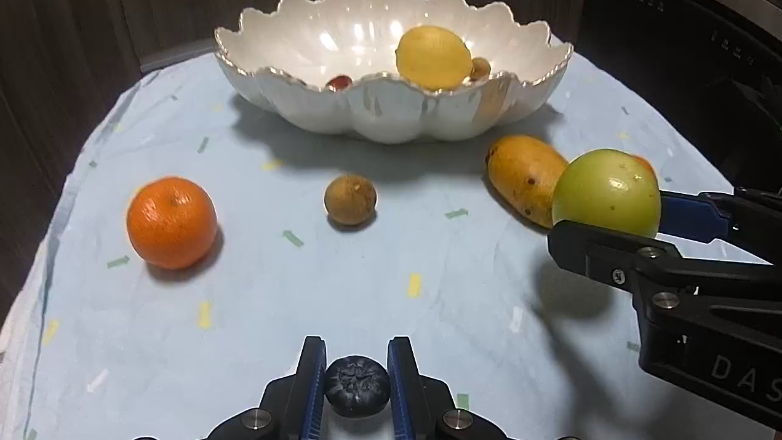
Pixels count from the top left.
Which of the blueberry at <355, 382> or the small brown round fruit at <352, 196> would a wiper moving upward from the image's bottom border reach sooner?

the blueberry

For a time-of-flight sensor at the lens, would the bumpy lemon at <430, 54> or the blueberry at <355, 382> return its echo earlier? Answer the blueberry at <355, 382> or the bumpy lemon at <430, 54>.

the blueberry

When rendering a z-buffer whose values increase with distance from the camera, which has the larger value, the blueberry at <355, 382> or the bumpy lemon at <430, 54>?

the bumpy lemon

